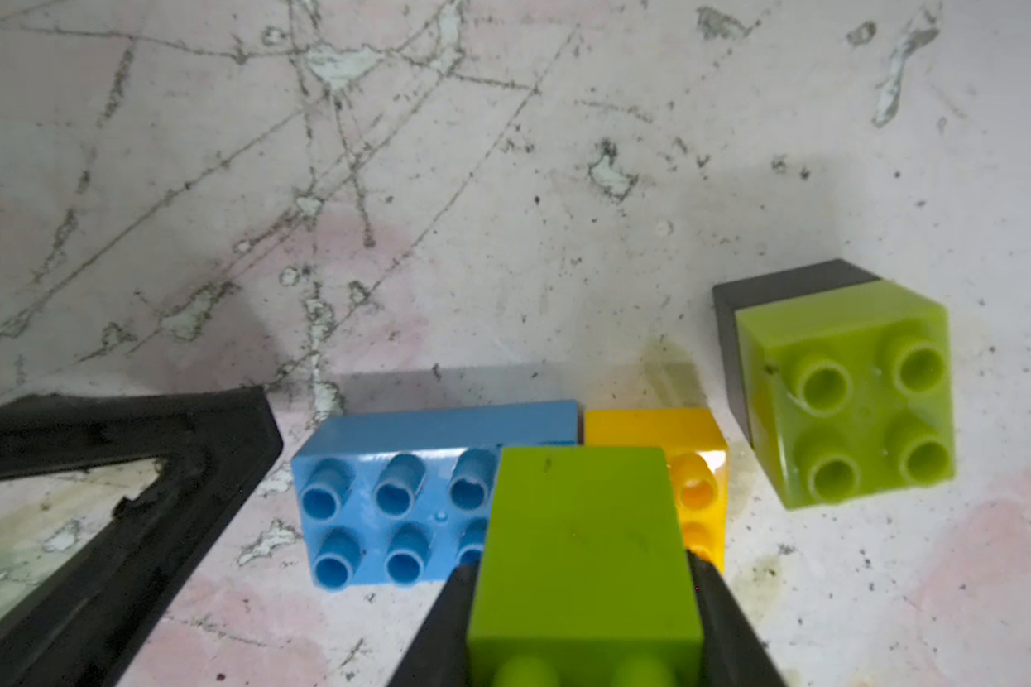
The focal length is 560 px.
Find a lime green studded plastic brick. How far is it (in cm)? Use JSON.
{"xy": [586, 637], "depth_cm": 7.7}
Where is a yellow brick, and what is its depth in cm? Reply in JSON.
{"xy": [685, 430], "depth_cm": 13.1}
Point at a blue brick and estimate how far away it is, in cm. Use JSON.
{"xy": [393, 476], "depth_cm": 11.9}
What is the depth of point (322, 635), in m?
0.155
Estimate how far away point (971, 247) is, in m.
0.132
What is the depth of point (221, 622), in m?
0.154
